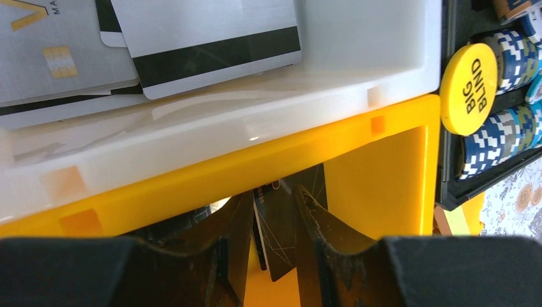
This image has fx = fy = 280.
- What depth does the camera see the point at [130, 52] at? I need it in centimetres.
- 11.5cm
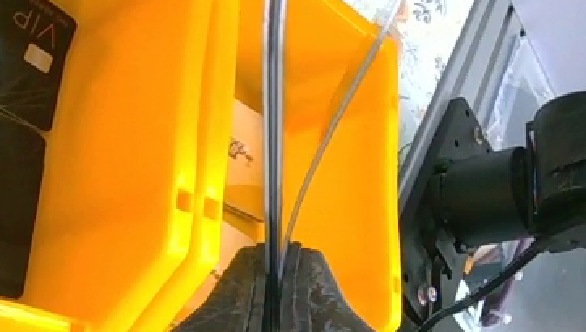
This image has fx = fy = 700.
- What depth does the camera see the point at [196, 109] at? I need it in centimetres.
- 22.7cm
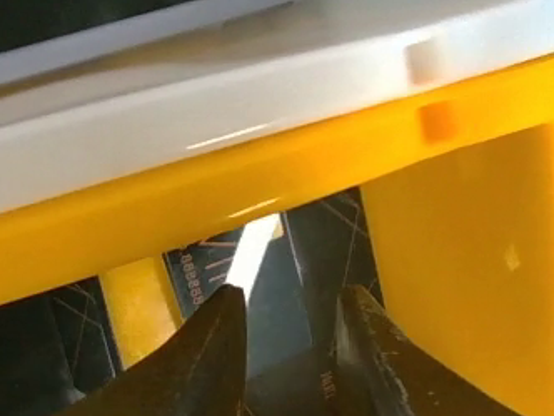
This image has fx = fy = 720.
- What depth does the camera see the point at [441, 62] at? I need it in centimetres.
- 11.5cm
